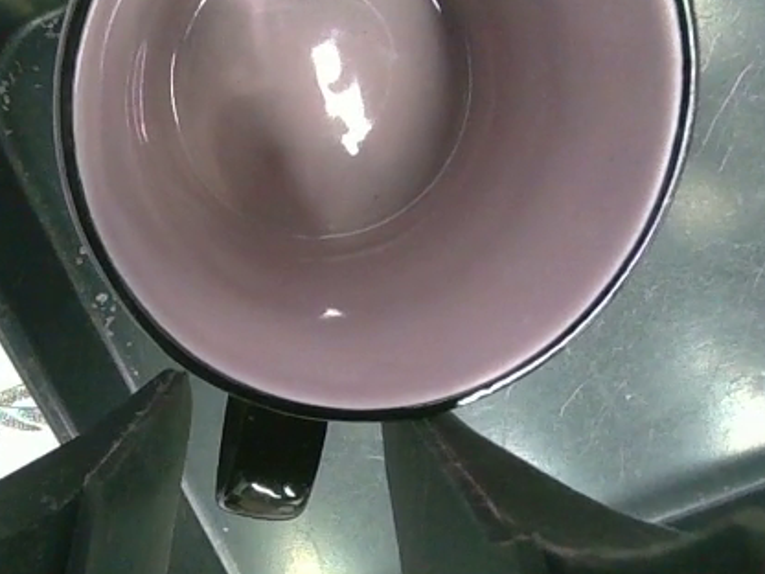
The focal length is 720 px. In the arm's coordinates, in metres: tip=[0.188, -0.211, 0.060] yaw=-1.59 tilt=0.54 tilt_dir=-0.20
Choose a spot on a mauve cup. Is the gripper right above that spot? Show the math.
Mauve cup: at (376, 91)
Spot straight below the gripper: (282, 388)
Error right in the picture ~ 0.023 m
Error up in the picture ~ 0.058 m
Picture right, in the arm's axes = (cos(yaw), sin(yaw)) = (cos(-1.59), sin(-1.59)) = (-0.019, -1.000)
Picture up, in the arm's axes = (-sin(yaw), cos(yaw)) = (1.000, -0.019)
Move = error right * picture right + error up * picture up = 0.023 * (-0.019, -1.000) + 0.058 * (1.000, -0.019) = (0.058, -0.024) m
New position = tip + move = (0.188, -0.211) + (0.058, -0.024) = (0.246, -0.235) m
Distance to move = sqrt(0.058**2 + (-0.024)**2) = 0.063 m
Lined up (within 0.02 m)? 0.063 >= 0.02, so no
